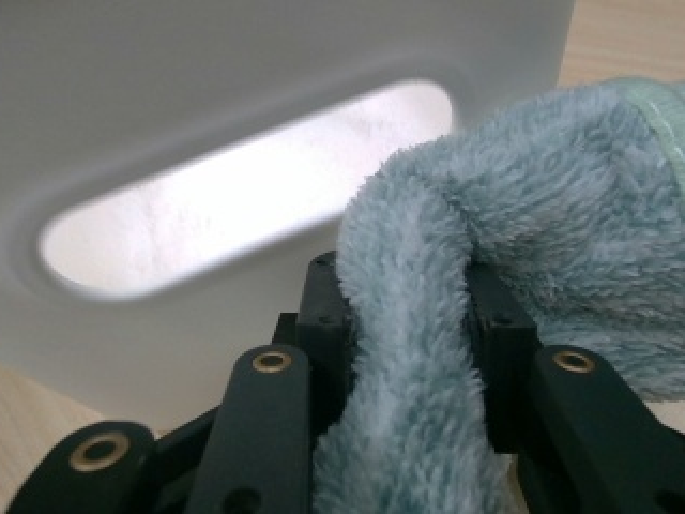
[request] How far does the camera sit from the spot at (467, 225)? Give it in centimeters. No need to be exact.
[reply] It's roughly 8cm from the lens.
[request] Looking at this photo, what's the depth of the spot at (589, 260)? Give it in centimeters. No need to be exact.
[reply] About 8cm.
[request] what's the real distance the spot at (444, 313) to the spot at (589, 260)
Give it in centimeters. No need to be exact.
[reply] My estimate is 3cm.
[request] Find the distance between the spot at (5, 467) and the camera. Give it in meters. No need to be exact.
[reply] Looks like 0.18m.
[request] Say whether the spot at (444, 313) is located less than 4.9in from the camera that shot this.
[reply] Yes
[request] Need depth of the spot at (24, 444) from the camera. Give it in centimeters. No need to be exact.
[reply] About 18cm.
